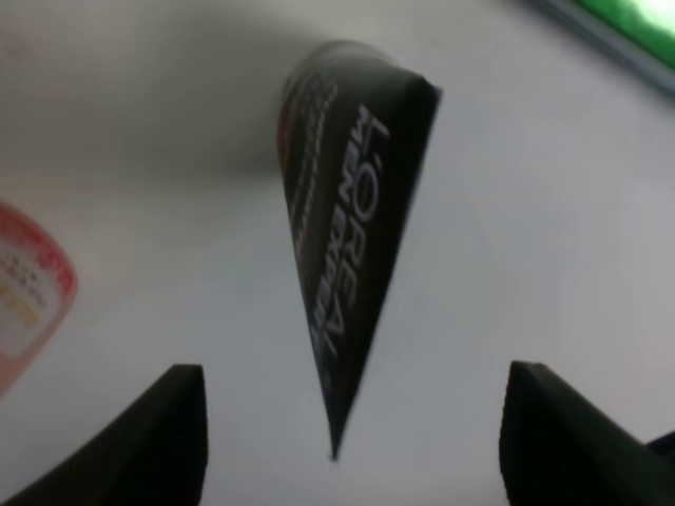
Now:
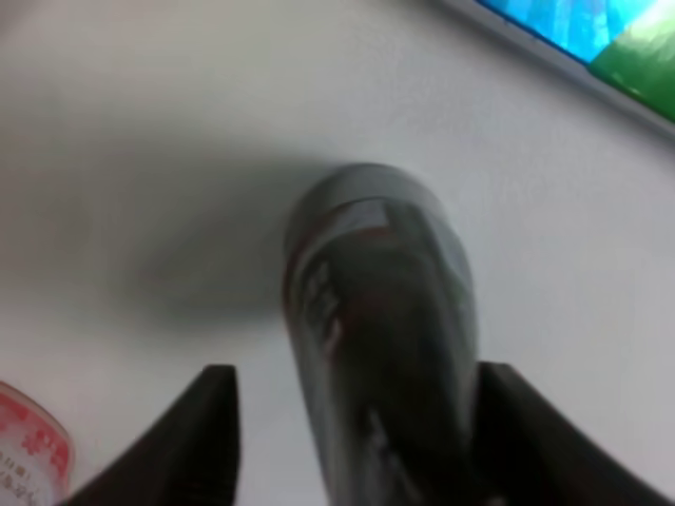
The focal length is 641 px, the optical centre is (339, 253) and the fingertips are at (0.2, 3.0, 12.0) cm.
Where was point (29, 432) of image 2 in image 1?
[41, 252]
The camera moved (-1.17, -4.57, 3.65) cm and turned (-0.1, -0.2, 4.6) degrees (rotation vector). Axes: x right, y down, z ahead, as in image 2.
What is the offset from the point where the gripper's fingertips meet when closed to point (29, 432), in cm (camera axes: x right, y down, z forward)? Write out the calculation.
Match in image 1: (41, 252)
Lens distortion: small
With the camera's turn undone = (41, 252) rotated by (0.1, 0.2, -4.6) degrees = (45, 275)
Disparity in y = 275 − 432 = -157 px
Pixels from centre = 275 − 253 = 22 px
Depth = (focal length × move down − pixels from centre × move ahead) ÷ disparity = (641 × (-4.57) − 22 × 3.65) ÷ (-157) = (-2929.37 − 80.3) ÷ (-157) = -3009.67 ÷ (-157) = 19.2 cm
Right of the camera = (x − centre x) × depth ÷ focal length = (29 − 339) × 19.2 ÷ 641 = -9.3 cm
Down from the camera = (y − centre y) × depth ÷ focal length = (432 − 253) × 19.2 ÷ 641 = 5.4 cm
Offset = (right, down, depth) − fingertips = (-9.3, 5.4, 19.2) − (0.2, 3.0, 12.0) = (-9.5, 2.4, 7.2) cm
Between the fingers? no
